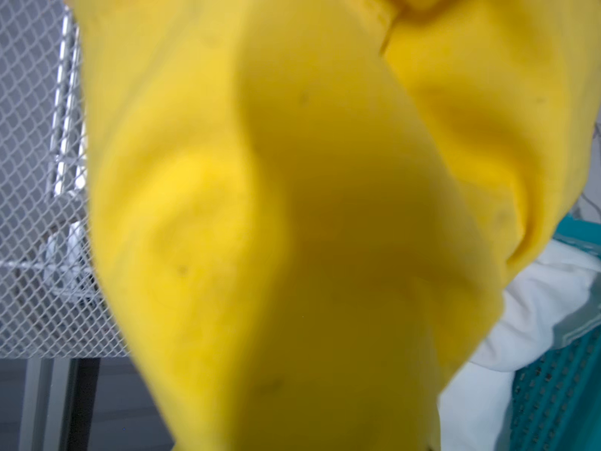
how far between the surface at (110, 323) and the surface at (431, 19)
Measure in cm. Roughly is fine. 22 cm
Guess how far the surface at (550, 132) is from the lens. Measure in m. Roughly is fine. 0.06 m
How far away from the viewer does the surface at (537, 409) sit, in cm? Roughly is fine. 23 cm
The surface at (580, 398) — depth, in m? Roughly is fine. 0.20 m
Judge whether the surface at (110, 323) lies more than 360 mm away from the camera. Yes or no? No
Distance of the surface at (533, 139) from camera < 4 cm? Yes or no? No
